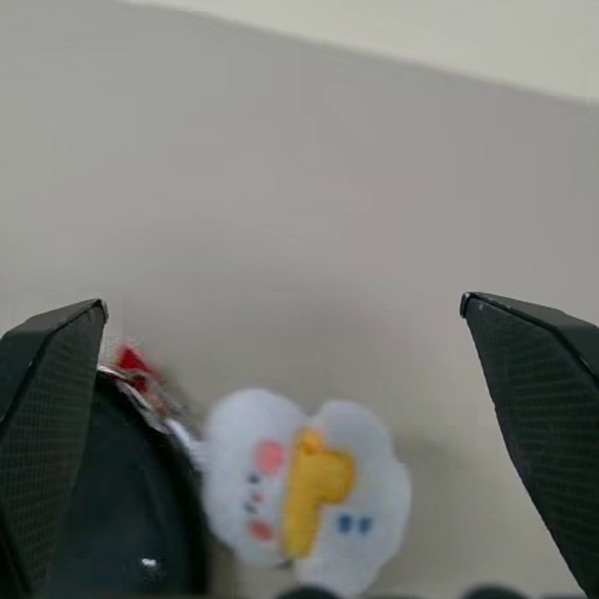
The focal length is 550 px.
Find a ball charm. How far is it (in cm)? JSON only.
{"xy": [303, 506], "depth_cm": 15.5}
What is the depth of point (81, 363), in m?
0.091
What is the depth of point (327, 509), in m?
0.156
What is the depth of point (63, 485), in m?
0.079
